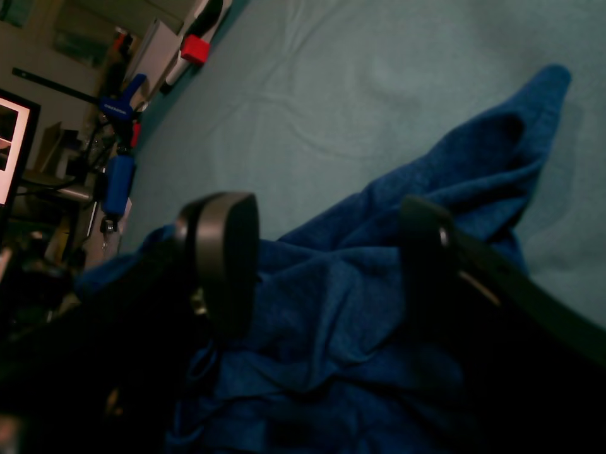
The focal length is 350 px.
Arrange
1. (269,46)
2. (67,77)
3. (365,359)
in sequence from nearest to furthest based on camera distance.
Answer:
1. (365,359)
2. (269,46)
3. (67,77)

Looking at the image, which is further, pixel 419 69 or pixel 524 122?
pixel 419 69

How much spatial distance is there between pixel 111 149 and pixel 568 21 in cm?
100.7

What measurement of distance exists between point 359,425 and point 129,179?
700mm

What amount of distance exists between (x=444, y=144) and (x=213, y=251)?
0.116m

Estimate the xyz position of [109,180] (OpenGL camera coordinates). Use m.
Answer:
(-0.390, 0.094, -0.729)

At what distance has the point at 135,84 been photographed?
2.596 ft

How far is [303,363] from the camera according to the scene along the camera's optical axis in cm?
19.5

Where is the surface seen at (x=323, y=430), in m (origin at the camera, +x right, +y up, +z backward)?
(0.011, -0.106, -0.179)

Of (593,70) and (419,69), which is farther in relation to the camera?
(419,69)

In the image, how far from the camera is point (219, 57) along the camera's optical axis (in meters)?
0.495

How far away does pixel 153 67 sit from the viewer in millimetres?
759

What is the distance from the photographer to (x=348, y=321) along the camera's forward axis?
171mm

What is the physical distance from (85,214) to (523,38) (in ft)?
3.770

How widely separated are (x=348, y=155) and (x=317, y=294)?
103mm

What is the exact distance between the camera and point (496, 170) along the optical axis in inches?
5.37

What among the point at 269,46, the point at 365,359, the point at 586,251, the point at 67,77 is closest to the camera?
the point at 586,251

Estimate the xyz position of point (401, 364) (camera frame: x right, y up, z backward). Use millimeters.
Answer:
(44, -62, -153)

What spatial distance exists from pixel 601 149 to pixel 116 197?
766 mm

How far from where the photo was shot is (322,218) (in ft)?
0.710

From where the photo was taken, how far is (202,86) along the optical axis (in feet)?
1.704

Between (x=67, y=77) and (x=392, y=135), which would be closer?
(x=392, y=135)

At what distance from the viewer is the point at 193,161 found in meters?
0.472
